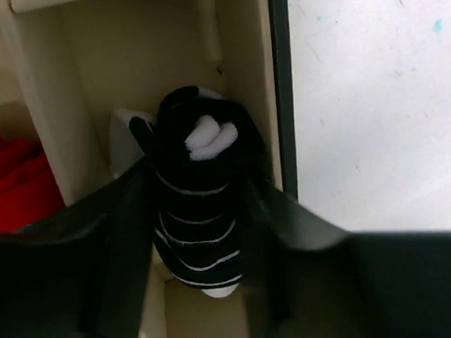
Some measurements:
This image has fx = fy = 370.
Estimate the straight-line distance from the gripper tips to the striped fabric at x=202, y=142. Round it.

Roughly 3 cm

